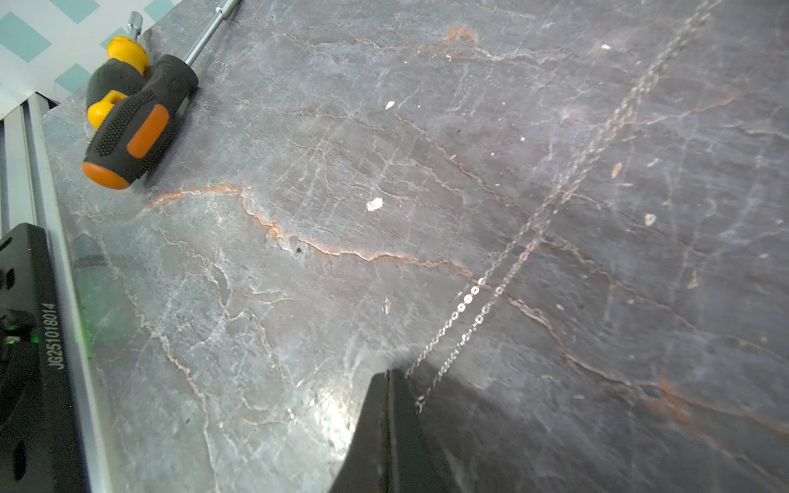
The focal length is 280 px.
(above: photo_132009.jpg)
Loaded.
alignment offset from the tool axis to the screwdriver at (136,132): 161 mm to the left, 66 mm up
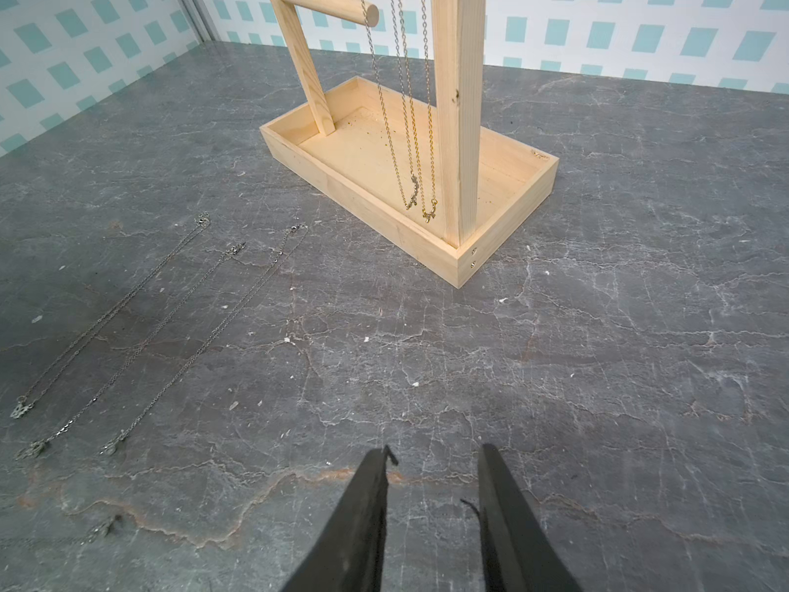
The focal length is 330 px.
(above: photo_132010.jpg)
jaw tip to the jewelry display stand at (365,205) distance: 264 mm
